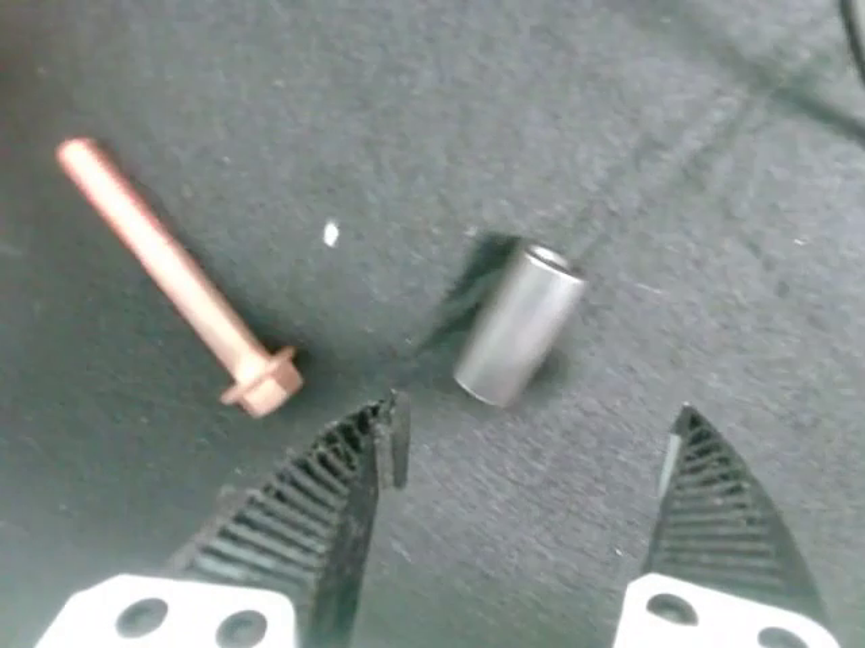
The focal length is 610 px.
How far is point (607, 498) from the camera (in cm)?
17.2
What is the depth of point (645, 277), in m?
0.15
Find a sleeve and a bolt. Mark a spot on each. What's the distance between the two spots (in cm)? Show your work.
Sleeve: at (521, 326), depth ≈ 15.6 cm
Bolt: at (177, 278), depth ≈ 16.3 cm
Difference across the image ≈ 9.1 cm
Depth difference = 16.3 − 15.6 = 0.7 cm
Straight-line distance = √(difference across the image² + depth difference²) = √(9.1² + 0.7²) = 9.1 cm
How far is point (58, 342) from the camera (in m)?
0.18
